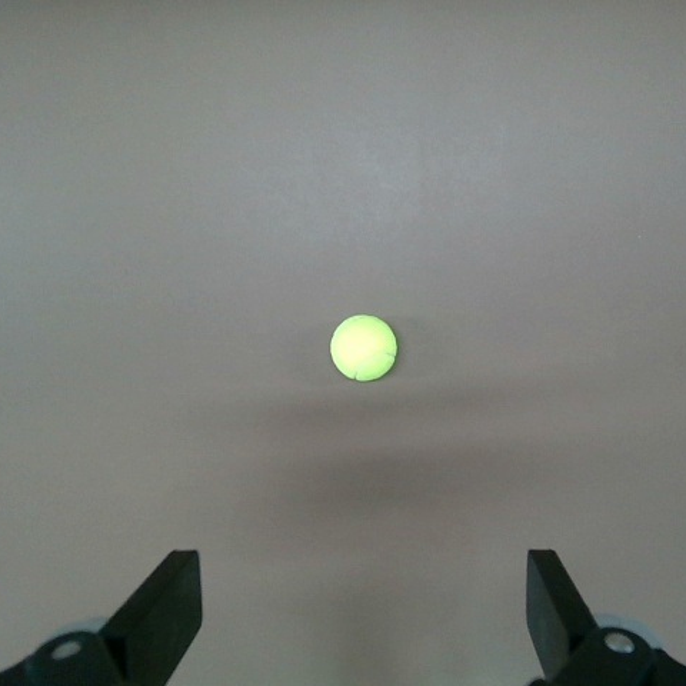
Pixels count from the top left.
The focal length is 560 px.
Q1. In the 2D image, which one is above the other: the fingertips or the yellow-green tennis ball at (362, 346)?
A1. The yellow-green tennis ball at (362, 346).

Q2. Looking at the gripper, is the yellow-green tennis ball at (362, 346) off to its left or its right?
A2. Left.

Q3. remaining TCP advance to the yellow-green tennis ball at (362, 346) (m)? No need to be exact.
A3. 0.38 m.

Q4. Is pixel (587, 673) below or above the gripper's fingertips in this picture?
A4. Below.

